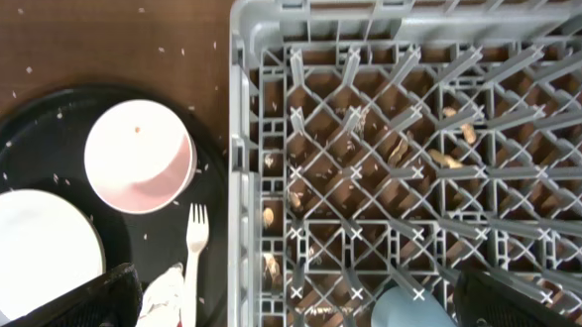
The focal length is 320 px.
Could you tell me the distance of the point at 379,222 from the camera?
0.351 metres

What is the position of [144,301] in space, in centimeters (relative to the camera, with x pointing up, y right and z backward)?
(-15.7, -16.6, -36.3)

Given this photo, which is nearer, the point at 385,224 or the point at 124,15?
the point at 385,224

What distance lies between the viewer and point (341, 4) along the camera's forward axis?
328 millimetres

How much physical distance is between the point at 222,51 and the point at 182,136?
0.116 meters

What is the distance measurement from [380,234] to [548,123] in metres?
0.211

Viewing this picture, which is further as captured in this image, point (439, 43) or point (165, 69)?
point (165, 69)

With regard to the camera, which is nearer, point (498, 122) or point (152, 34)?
point (498, 122)

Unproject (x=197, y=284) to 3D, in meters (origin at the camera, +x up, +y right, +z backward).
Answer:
(-0.141, -0.108, -0.372)

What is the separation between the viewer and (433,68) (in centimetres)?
36.5

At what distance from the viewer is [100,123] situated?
34.7cm

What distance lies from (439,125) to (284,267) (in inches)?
9.11

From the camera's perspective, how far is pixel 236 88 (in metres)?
0.287

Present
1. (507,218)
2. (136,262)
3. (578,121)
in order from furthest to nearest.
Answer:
(136,262) > (507,218) > (578,121)

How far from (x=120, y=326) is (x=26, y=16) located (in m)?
0.506

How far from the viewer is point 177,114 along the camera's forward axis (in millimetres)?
393

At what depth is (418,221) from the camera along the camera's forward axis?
351mm

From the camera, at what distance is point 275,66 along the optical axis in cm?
37.2

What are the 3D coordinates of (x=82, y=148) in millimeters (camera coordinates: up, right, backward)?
(19, -256, -394)

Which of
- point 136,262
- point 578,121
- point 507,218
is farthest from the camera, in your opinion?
point 136,262

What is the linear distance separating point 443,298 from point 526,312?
0.317 meters

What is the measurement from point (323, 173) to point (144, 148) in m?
0.206

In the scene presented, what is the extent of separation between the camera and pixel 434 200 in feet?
1.169
